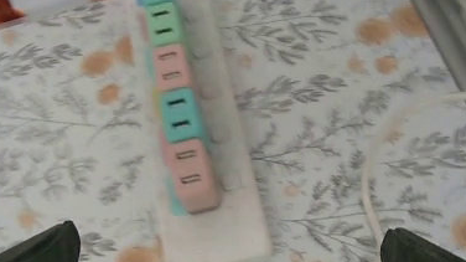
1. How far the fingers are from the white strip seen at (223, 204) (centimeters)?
21.2 cm
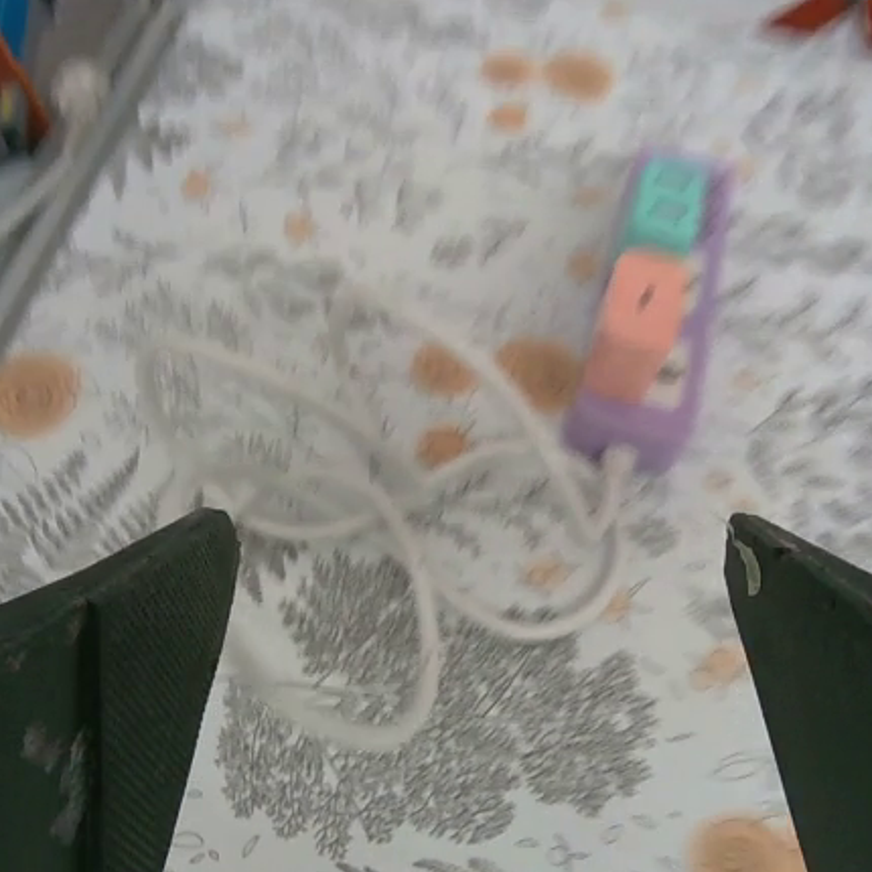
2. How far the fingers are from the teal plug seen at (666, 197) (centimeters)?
20.9 cm
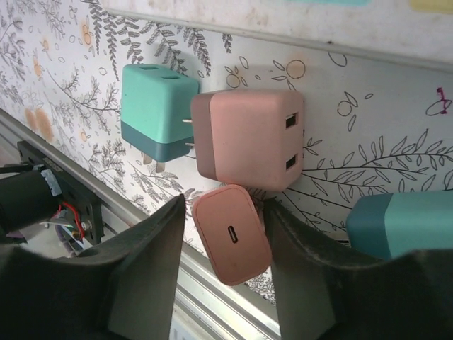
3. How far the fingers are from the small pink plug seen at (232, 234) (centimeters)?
3.3 cm
